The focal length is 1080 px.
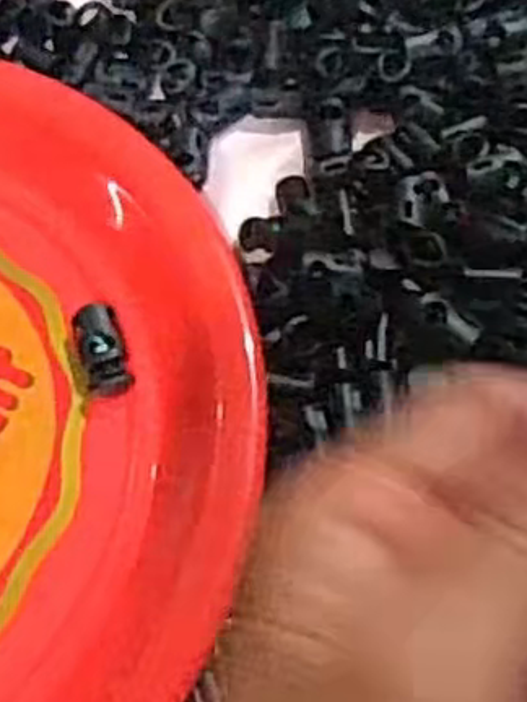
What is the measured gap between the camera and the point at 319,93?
34.9 cm

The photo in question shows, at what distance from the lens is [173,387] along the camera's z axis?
310 millimetres

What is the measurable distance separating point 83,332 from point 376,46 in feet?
0.442

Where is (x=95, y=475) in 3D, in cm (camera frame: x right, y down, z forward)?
(-4.7, 3.4, 30.9)

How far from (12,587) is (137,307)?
0.084m

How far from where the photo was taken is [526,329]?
30.4 centimetres

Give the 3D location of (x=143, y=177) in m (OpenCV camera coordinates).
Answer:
(-0.037, -0.054, 0.333)

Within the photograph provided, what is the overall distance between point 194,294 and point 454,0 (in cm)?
13.7

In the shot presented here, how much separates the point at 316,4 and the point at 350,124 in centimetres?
4.3

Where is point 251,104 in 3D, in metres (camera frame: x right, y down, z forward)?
(-0.004, -0.082, 0.352)

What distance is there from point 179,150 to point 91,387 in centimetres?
8.2

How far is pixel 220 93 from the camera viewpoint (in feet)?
1.159

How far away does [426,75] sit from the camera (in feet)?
1.148

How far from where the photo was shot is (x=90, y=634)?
11.09 inches

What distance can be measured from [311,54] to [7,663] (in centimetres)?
20.4

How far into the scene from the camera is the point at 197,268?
317mm

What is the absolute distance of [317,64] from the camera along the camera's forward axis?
35.0 cm

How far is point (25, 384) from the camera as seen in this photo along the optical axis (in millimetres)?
319
